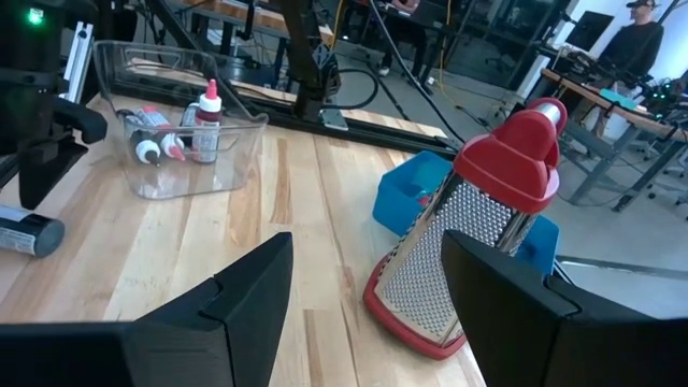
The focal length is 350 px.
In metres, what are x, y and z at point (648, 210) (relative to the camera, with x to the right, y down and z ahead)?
(3.202, 0.205, 3.629)

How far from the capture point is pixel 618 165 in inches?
129.83

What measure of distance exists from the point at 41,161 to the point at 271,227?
239 millimetres

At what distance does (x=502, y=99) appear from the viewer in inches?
202.75

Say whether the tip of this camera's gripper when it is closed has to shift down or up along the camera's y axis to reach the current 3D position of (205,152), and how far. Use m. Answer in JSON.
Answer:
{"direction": "up", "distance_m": 0.065}

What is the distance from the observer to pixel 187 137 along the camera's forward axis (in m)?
0.396

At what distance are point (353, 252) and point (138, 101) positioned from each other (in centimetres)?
44.5

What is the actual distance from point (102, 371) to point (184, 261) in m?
0.366

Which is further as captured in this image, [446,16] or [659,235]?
[446,16]

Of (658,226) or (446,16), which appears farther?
(446,16)

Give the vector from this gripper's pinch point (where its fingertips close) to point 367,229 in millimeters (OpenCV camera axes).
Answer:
(24, 38, 402)

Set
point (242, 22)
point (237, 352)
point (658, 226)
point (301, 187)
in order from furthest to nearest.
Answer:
point (658, 226)
point (242, 22)
point (301, 187)
point (237, 352)

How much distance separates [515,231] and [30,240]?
1.366 feet

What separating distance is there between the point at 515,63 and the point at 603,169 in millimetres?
2513

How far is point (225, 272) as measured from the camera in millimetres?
78

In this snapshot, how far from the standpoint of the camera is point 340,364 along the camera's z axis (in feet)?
1.083

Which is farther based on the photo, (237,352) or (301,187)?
(301,187)

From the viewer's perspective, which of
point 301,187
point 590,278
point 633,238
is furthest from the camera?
point 633,238

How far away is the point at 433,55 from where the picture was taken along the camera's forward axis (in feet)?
15.030

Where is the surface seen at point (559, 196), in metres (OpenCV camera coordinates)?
(1.984, 0.051, 3.189)

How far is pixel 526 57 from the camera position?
4.894 m

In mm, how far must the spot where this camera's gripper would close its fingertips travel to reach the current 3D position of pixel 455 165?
210

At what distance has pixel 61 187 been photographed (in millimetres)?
396

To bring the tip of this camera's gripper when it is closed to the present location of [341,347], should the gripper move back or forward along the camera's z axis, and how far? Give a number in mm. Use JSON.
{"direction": "forward", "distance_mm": 236}

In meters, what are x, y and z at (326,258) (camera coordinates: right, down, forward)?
(-0.021, 0.084, 0.437)

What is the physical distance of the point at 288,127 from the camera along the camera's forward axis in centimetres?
68.7

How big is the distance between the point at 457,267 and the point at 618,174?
4.150 meters
